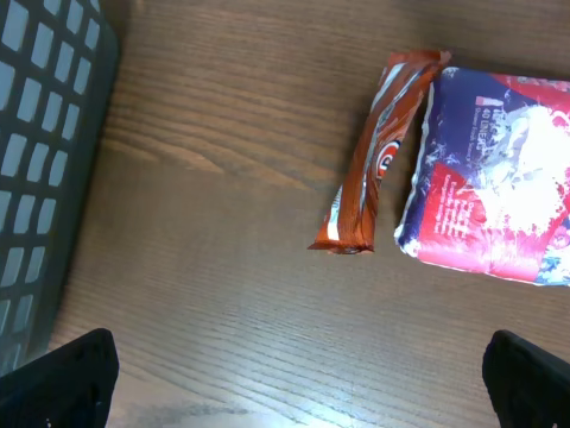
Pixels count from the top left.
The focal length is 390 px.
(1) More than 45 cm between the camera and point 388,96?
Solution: no
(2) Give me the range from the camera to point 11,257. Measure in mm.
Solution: ~266 mm
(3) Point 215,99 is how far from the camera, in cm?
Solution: ~34.0 cm
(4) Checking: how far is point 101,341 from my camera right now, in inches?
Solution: ~3.7 in
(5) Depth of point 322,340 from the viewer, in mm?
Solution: ~305 mm
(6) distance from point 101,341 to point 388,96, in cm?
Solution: ~24.8 cm
